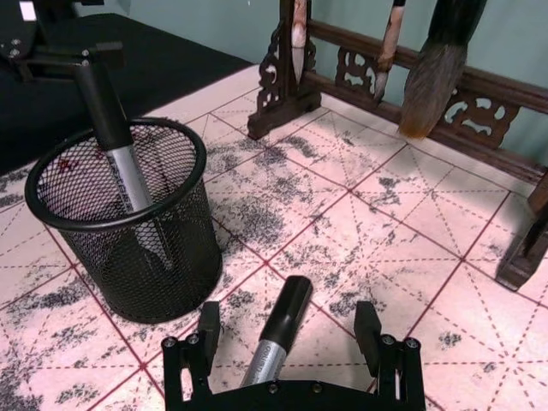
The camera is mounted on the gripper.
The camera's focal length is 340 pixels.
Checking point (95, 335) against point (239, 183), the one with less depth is point (95, 335).
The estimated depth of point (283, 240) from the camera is 256 mm.
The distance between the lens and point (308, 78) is 319 mm.
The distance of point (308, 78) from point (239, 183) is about 121 mm.
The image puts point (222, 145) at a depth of 345 mm.
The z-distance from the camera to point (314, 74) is 320 mm.
